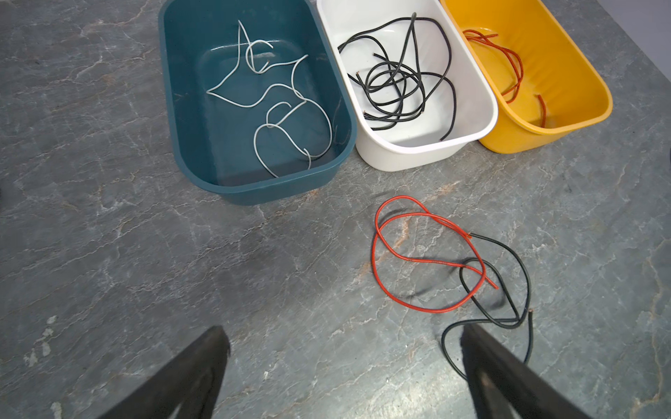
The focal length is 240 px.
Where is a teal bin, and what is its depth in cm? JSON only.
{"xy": [213, 128], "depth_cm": 27.6}
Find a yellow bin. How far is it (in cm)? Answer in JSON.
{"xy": [562, 77], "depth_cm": 33.2}
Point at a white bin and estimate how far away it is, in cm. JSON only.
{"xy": [385, 150], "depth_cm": 23.7}
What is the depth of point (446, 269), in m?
0.264
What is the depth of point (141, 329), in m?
0.211
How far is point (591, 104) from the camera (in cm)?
30.4
